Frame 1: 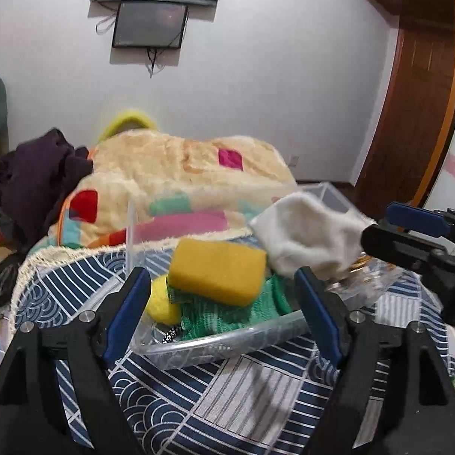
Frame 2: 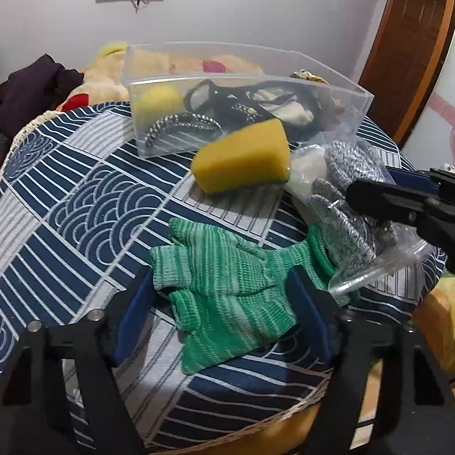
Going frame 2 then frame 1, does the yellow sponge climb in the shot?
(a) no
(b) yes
(a) no
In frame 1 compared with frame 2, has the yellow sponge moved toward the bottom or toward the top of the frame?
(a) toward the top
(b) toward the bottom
(b) toward the bottom
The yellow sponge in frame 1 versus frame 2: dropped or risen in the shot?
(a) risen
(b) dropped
(b) dropped
